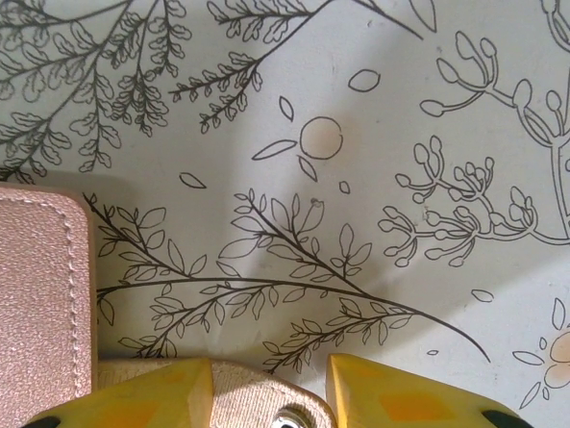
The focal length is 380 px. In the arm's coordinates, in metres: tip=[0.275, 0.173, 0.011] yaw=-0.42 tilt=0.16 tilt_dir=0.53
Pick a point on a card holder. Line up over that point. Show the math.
Card holder: at (26, 355)
Going straight down, the gripper lands at: (270, 373)
Offset right in the image ≈ -0.056 m
Offset up in the image ≈ 0.010 m
Image right, in the arm's axes = (cos(yaw), sin(yaw)) = (cos(-0.42), sin(-0.42)) = (0.913, -0.408)
Image up, in the arm's axes = (-sin(yaw), cos(yaw)) = (0.408, 0.913)
Move = offset right × image right + offset up × image up = -0.056 × (0.913, -0.408) + 0.010 × (0.408, 0.913) = (-0.047, 0.032) m
New position = tip + move = (0.275, 0.173) + (-0.047, 0.032) = (0.228, 0.205) m
Length of the move = √((-0.047)² + 0.032²) = 0.057 m
Already lined up (within 0.02 m)? 0.057 ≥ 0.02, so no
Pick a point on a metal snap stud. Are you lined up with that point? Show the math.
Metal snap stud: at (291, 425)
Going straight down, the gripper lands at: (270, 373)
Offset right in the image ≈ 0.004 m
Offset up in the image ≈ -0.011 m
Image right, in the arm's axes = (cos(yaw), sin(yaw)) = (cos(-0.42), sin(-0.42)) = (0.913, -0.408)
Image up, in the arm's axes = (-sin(yaw), cos(yaw)) = (0.408, 0.913)
Move = offset right × image right + offset up × image up = 0.004 × (0.913, -0.408) + (-0.011) × (0.408, 0.913) = (-0.001, -0.012) m
New position = tip + move = (0.275, 0.173) + (-0.001, -0.012) = (0.274, 0.161) m
Length of the move = √((-0.001)² + (-0.012)²) = 0.012 m
Lined up (within 0.02 m)? 0.012 < 0.02, so yes
